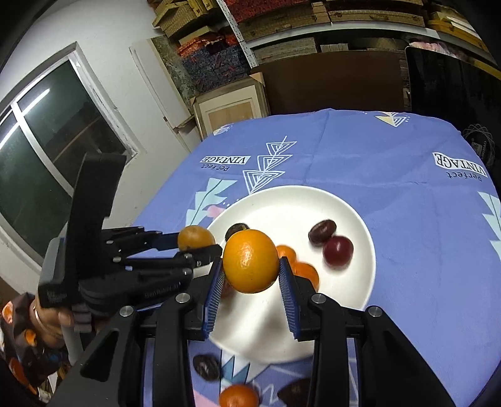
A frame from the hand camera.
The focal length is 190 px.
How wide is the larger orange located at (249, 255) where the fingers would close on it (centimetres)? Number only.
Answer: 3.3
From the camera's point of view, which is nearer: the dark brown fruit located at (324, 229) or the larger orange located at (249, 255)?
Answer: larger orange
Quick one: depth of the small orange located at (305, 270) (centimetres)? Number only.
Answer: 19.9
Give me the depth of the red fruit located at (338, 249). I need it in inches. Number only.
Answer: 8.0
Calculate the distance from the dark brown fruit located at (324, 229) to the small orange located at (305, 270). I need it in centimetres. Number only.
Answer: 6.2
